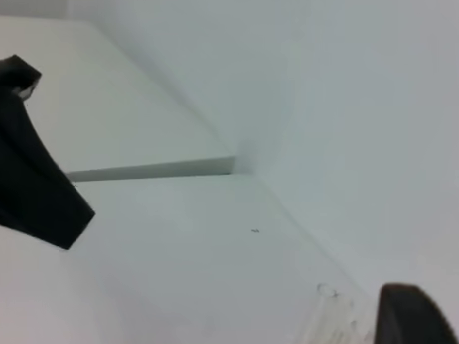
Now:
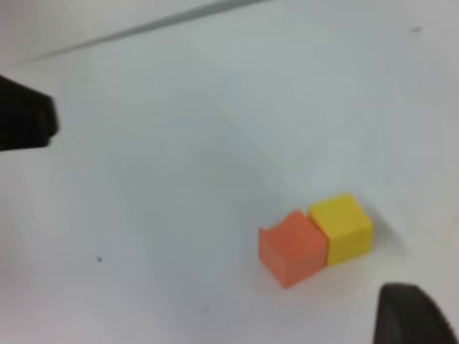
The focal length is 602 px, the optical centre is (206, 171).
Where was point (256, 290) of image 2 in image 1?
out of view
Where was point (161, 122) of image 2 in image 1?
[31, 273]
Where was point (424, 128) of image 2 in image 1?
[254, 316]
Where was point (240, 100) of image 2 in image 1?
[107, 265]
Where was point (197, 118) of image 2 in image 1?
[65, 274]
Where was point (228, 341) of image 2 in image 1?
out of view
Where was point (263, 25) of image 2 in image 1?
[135, 201]
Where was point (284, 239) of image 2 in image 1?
out of view
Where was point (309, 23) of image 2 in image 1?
[173, 207]
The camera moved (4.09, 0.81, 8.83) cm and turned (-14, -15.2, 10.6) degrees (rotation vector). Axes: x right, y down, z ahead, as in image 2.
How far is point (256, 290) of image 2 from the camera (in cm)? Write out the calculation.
Same point in image 1: out of view, so can't triangulate
Estimated depth ≈ 42.7 cm
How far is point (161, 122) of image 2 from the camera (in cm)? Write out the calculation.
Same point in image 1: (31, 273)
Lens distortion: small
With the camera's turn undone = (31, 273) rotated by (14, 15.2, -10.6) degrees = (204, 138)
Disparity in x = 204 - 161 = 43 px
Pixels from centre = 204 - 206 = -2 px
Depth = (focal length · move right - pixels from centre · move ahead) / disparity = (602 · 4.09 - (-2) · 8.83) / 43 = (2462.18 - (-17.66)) / 43 = 2479.84 / 43 = 57.7 cm
